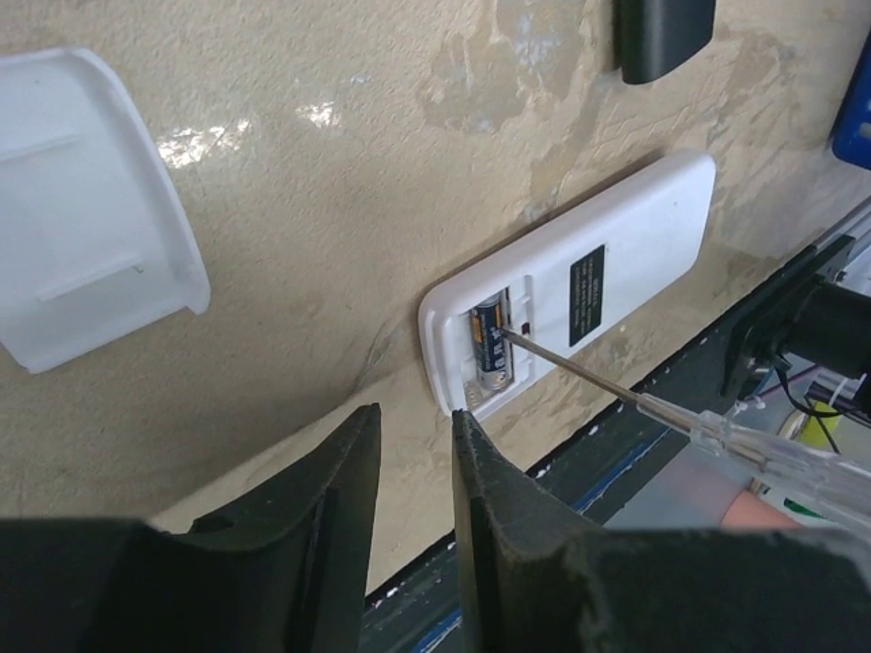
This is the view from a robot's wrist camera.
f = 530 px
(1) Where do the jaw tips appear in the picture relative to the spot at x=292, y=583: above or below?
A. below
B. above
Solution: B. above
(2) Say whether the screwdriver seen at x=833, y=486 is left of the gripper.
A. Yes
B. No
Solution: B. No
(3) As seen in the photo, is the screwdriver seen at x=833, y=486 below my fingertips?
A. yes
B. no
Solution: A. yes
